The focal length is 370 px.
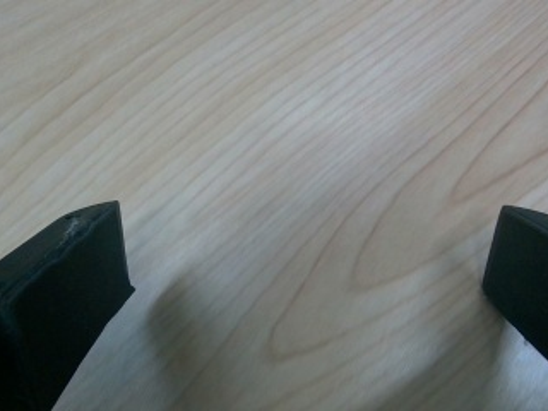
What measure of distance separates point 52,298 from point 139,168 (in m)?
0.07

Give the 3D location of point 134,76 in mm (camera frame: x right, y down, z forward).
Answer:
(-54, -50, 142)

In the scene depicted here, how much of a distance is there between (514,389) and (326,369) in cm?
4.3

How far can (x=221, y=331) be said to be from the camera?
98 millimetres

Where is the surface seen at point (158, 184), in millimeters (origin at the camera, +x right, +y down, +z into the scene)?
(-37, -7, 120)

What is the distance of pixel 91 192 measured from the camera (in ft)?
0.40

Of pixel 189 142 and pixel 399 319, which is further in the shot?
pixel 189 142

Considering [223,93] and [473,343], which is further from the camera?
[223,93]

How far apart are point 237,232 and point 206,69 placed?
0.224 feet

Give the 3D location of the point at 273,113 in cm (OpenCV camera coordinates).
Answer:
(0.0, -3.1, 12.8)

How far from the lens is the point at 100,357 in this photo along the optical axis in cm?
9.8

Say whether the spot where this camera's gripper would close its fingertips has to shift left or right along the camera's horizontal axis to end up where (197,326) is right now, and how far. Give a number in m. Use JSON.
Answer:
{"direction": "left", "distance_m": 0.029}

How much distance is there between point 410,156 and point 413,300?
0.04 meters

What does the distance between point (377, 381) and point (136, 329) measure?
6.4cm

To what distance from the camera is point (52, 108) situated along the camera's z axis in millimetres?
139

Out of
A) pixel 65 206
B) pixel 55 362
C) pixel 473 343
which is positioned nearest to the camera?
pixel 55 362

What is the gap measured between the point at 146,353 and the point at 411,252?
7.6cm

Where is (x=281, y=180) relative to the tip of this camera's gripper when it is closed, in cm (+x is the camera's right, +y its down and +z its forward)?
(-0.6, -1.5, 0.2)

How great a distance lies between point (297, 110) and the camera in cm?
12.7

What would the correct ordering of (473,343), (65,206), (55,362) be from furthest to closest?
1. (65,206)
2. (473,343)
3. (55,362)

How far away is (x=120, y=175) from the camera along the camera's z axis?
12.2 centimetres

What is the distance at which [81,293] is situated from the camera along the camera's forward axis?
0.07m

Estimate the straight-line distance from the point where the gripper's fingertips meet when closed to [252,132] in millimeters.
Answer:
37

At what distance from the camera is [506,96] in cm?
12.2

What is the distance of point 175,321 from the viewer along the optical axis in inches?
3.94

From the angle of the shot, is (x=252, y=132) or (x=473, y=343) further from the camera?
(x=252, y=132)

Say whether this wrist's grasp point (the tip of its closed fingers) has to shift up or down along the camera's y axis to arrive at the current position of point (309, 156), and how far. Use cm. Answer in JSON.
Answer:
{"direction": "up", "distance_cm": 2.3}
